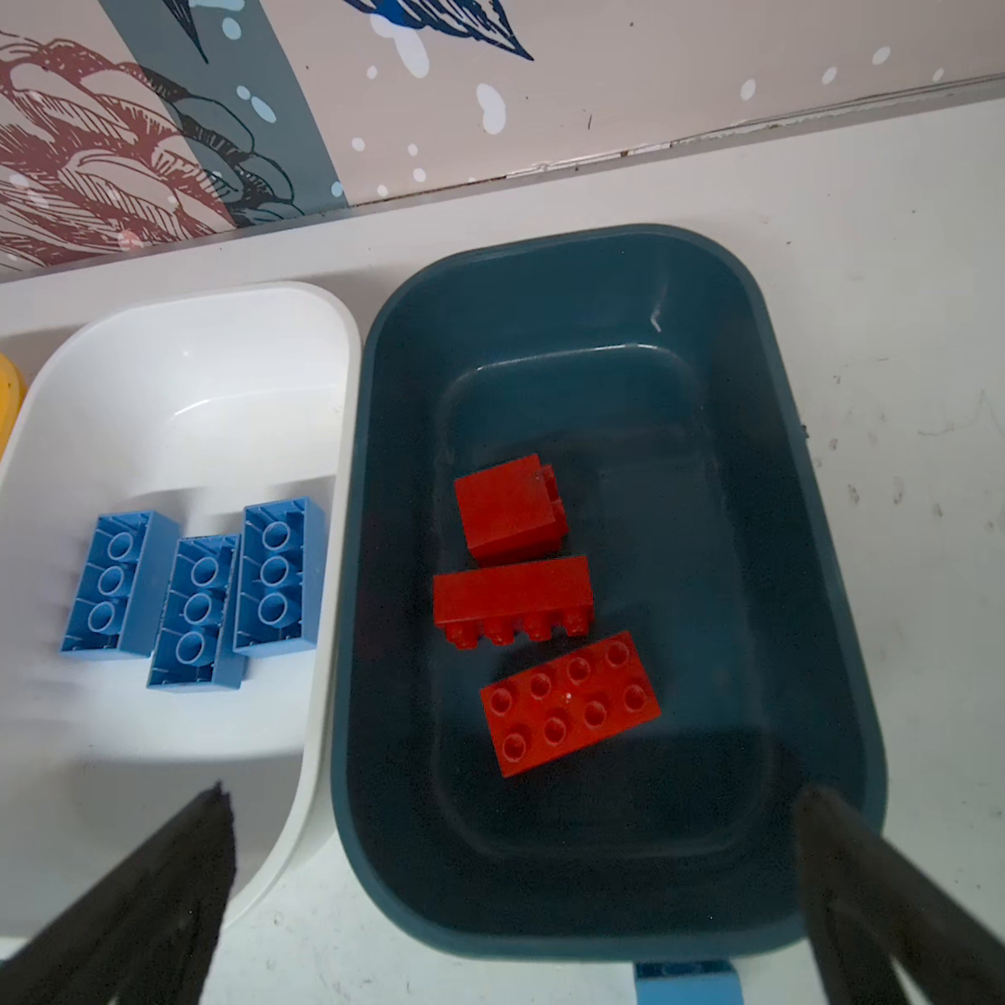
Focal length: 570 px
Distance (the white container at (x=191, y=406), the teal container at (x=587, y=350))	222 mm
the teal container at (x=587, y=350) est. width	165 mm
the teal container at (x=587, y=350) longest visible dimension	244 mm
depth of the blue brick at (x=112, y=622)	256 mm
